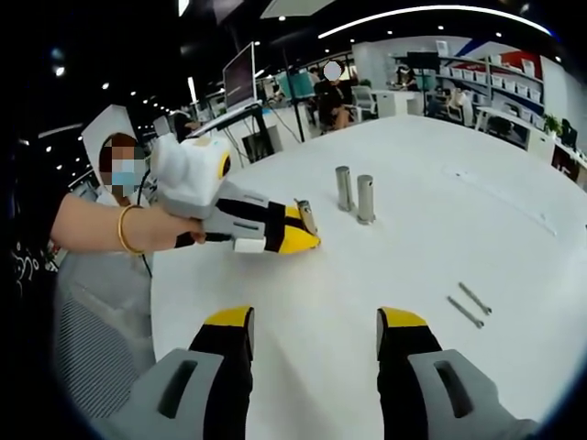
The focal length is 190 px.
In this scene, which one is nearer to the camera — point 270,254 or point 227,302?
point 227,302

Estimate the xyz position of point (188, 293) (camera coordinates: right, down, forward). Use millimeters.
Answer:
(-159, 95, 216)

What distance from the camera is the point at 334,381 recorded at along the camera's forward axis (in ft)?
0.384

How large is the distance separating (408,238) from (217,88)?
528.2cm

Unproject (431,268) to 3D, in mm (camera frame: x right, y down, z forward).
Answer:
(136, 48, 176)

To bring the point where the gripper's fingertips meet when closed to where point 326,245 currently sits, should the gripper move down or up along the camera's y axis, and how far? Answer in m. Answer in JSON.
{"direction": "up", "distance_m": 0.035}

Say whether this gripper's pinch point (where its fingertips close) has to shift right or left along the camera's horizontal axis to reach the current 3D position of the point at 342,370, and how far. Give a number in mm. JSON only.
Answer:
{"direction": "right", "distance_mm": 26}

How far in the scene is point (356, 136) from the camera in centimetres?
57.5

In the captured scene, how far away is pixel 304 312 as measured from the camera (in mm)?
175

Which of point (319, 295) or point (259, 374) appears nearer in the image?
point (259, 374)

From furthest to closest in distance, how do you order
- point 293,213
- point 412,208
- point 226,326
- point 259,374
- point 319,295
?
point 412,208 > point 293,213 > point 319,295 > point 259,374 > point 226,326

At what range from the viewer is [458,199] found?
0.811 ft

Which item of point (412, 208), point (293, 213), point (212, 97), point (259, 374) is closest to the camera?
point (259, 374)

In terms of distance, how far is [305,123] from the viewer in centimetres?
200.4

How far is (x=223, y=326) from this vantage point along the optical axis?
0.265 feet

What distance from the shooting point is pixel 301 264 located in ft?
0.736

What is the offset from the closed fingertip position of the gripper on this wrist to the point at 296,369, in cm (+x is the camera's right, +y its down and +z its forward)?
(-1.2, 6.3, 0.6)

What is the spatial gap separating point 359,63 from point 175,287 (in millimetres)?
5879

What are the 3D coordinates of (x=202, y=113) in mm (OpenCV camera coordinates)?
(-2526, -2695, 3683)

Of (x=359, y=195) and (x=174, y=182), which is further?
(x=359, y=195)

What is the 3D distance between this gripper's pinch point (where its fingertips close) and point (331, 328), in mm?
49

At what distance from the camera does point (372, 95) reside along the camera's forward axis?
284.6cm

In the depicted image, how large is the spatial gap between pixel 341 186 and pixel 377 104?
11.573ft

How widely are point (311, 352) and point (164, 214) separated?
0.628ft

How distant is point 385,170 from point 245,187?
1.013 ft

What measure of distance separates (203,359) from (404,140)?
618 millimetres

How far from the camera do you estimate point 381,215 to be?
259 mm
